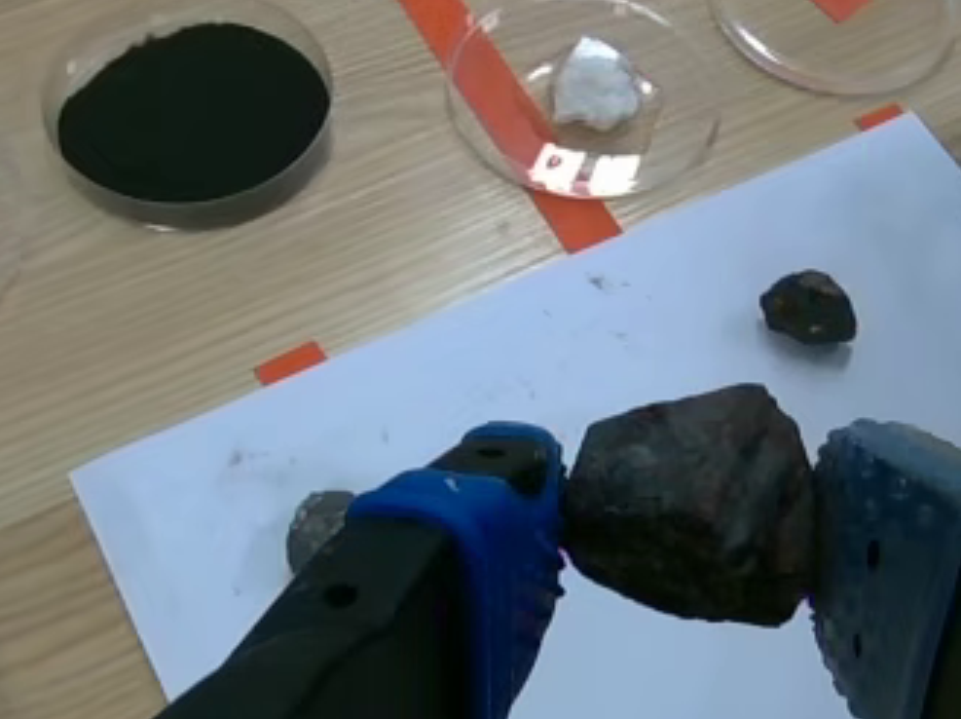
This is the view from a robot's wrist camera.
### In this image, is the dark mineral @ <687, 501> narrower than 6 cm?
Yes.

### Tell me how far into the scene the dark mineral @ <687, 501> sits, measured from the camera. Give it in centimetres. Number only.
13.0

